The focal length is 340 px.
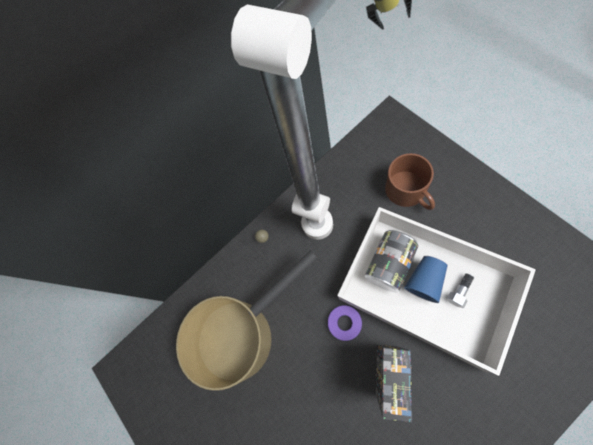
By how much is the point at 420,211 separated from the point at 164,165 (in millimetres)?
655

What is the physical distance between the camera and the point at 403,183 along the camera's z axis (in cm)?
78.2

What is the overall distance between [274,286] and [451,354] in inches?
14.45

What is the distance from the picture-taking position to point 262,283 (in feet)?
2.522

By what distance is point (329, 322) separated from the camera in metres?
0.701

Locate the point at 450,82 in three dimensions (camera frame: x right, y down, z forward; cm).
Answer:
(74.7, -67.8, 164.6)

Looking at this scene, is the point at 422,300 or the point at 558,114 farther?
the point at 558,114

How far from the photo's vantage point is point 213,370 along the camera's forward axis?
2.376 feet

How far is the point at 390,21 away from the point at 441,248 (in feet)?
5.207

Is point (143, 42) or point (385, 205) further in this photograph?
point (385, 205)

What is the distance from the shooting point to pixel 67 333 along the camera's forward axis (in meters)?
1.577

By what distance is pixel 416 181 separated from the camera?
2.552ft

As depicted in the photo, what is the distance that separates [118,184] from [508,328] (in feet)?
2.937

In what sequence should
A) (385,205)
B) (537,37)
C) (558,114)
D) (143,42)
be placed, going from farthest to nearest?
1. (537,37)
2. (558,114)
3. (385,205)
4. (143,42)

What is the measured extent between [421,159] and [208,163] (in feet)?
2.000

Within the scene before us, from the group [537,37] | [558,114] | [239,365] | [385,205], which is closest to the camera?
[239,365]

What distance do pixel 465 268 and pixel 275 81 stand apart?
571 millimetres

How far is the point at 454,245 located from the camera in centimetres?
67.7

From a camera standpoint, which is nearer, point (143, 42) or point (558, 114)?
point (143, 42)

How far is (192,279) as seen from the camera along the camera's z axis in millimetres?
800

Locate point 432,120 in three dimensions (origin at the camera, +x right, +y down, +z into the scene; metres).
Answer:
(0.642, -0.481, 1.600)

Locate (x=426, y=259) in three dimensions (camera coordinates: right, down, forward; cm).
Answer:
(25.7, 7.4, 67.0)

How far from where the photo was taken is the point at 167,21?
64.7 centimetres
